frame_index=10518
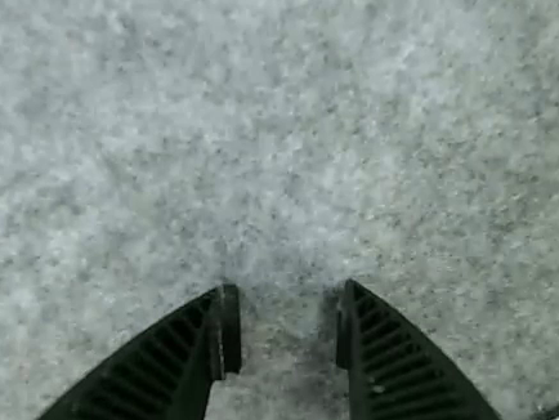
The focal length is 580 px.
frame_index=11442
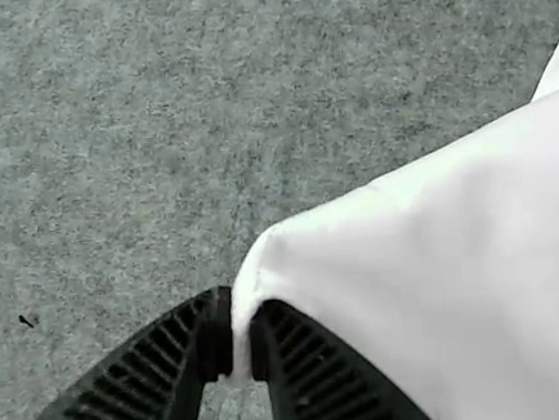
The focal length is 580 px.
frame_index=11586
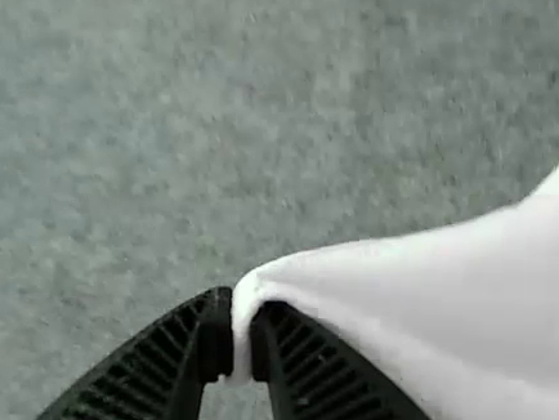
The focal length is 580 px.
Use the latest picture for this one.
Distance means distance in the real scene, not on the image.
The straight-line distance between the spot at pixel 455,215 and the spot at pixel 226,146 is 119 mm.
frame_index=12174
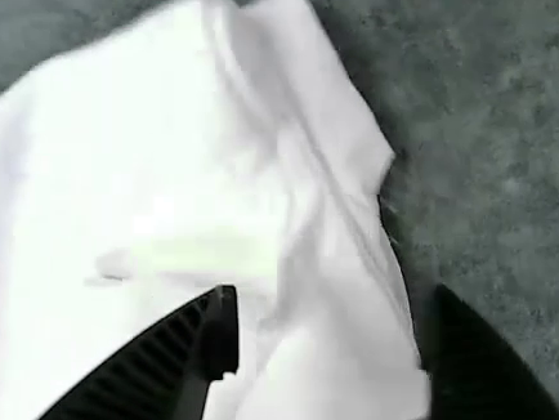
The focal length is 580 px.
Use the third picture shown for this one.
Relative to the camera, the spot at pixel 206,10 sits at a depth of 344 mm.
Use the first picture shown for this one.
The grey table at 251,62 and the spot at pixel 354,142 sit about 26 mm from each other.
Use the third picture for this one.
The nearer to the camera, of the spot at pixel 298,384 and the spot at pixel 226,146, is the spot at pixel 298,384.
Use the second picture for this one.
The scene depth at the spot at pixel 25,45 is 267 mm.
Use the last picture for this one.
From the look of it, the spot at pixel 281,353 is 189 mm from the camera.
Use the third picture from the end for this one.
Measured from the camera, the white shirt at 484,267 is 157 mm away.
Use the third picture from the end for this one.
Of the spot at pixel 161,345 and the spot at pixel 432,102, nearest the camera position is the spot at pixel 161,345.
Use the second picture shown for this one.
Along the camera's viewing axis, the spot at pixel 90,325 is 223 mm out.
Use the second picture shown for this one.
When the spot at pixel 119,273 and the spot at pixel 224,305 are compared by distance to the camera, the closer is the spot at pixel 224,305.
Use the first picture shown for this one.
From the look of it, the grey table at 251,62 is 108 mm from the camera.
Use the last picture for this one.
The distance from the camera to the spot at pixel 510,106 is 179 mm.
